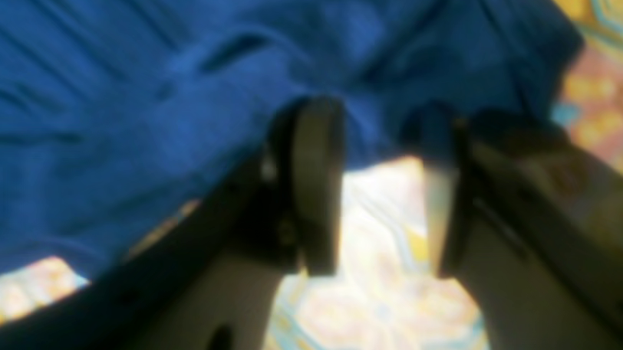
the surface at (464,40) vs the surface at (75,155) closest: The surface at (464,40).
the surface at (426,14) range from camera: 16 centimetres.
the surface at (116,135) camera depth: 21 centimetres.
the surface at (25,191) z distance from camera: 24 centimetres.
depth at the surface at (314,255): 10 centimetres.
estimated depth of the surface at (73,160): 22 centimetres.
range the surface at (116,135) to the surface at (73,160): 3 centimetres.
